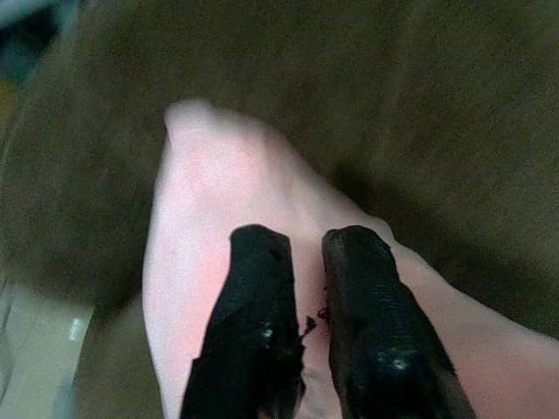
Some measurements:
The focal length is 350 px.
From where the camera is, is pixel <541, 206> the more distant one compared to pixel <239, 60>? (yes/no)
no
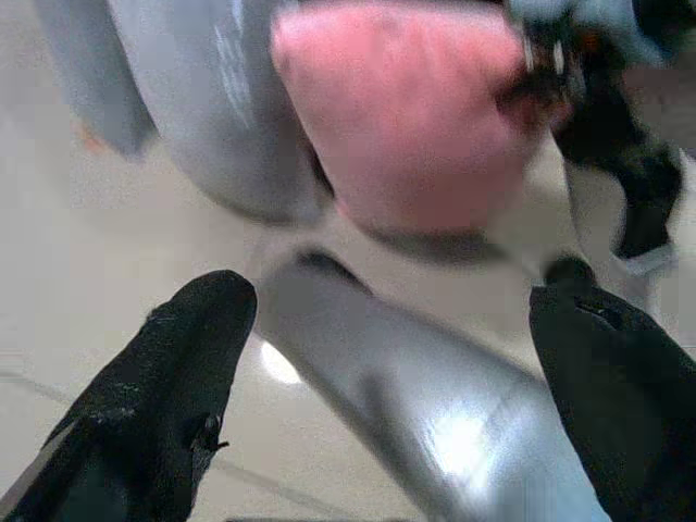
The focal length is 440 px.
From where the camera is, is pixel <260, 371> the more distant one compared to pixel <370, 170>? (yes/no)
yes
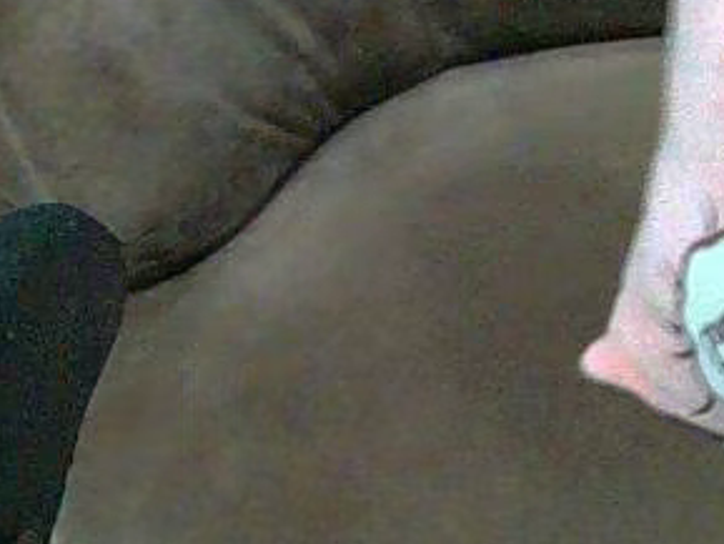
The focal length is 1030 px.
From where the camera is, is pixel <367, 279> the more distant one compared to pixel <665, 522>? (yes/no)
yes
